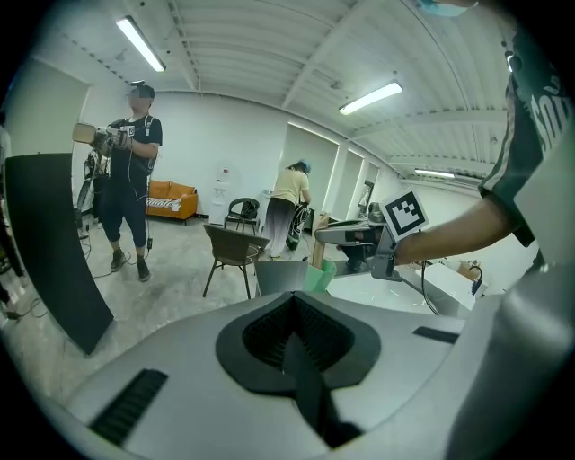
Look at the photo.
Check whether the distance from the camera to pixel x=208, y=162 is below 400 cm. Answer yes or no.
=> yes
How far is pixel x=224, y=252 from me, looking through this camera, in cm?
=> The depth is 94.5 cm.
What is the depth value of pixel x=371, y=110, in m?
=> That's 1.887 m.
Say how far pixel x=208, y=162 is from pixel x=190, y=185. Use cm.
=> approx 62.8 cm
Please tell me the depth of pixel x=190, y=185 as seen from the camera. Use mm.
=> About 2399 mm from the camera.
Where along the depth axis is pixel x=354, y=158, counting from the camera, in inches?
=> Roughly 140.6 in from the viewpoint.
